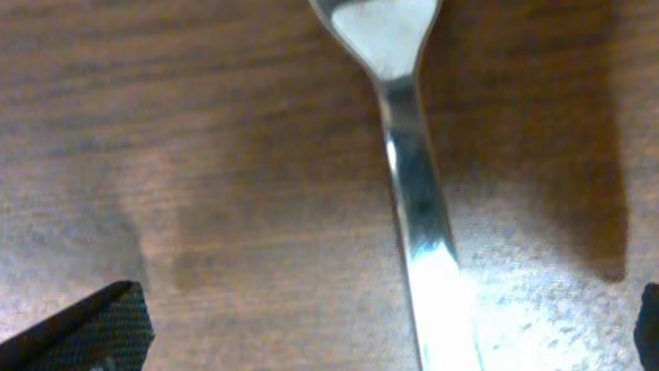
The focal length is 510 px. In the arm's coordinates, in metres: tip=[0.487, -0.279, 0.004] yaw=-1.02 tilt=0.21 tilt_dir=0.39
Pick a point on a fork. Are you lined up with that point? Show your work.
Fork: at (397, 115)
Going straight down, the gripper lands at: (384, 283)
Error right in the picture ~ 0.003 m
Error up in the picture ~ 0.035 m
Picture right, in the arm's axes = (cos(yaw), sin(yaw)) = (cos(-1.02), sin(-1.02)) = (0.523, -0.852)
Picture up, in the arm's axes = (-sin(yaw), cos(yaw)) = (0.852, 0.523)
Move = error right * picture right + error up * picture up = 0.003 * (0.523, -0.852) + 0.035 * (0.852, 0.523) = (0.031, 0.016) m
New position = tip + move = (0.487, -0.279) + (0.031, 0.016) = (0.518, -0.263) m
Length of the move = sqrt(0.031**2 + 0.016**2) = 0.035 m
Lined up (within 0.02 m)? 0.035 >= 0.02, so no
